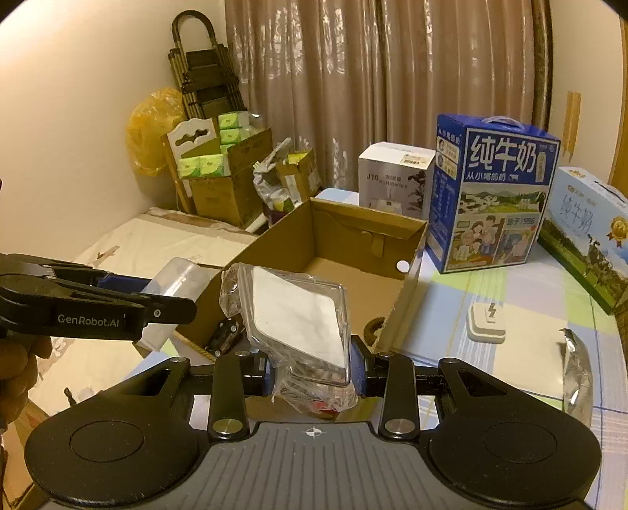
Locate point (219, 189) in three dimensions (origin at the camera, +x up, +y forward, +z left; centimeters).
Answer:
(36.0, 120.9, 41.1)

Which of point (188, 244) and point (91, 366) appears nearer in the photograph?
point (91, 366)

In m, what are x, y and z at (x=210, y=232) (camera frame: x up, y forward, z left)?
(0.174, 1.243, 0.460)

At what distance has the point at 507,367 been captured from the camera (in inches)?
13.70

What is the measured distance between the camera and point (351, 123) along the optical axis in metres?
1.517

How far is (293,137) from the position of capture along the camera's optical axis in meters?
1.728

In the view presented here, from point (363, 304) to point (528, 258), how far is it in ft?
1.342

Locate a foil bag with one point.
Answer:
[575,372]

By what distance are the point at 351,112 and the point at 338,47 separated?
1.295 ft

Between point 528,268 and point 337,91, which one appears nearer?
point 528,268

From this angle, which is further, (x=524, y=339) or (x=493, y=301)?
(x=493, y=301)

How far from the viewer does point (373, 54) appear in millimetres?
1158

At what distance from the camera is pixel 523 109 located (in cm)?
93.1

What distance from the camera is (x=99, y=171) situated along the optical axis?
1191mm

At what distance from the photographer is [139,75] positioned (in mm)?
1150

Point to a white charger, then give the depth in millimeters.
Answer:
(487, 317), 388 millimeters

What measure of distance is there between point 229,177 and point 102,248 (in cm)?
81.6

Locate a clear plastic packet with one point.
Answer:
(298,313)

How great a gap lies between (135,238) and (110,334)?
144.5 cm

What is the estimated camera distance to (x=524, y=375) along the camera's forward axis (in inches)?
12.99
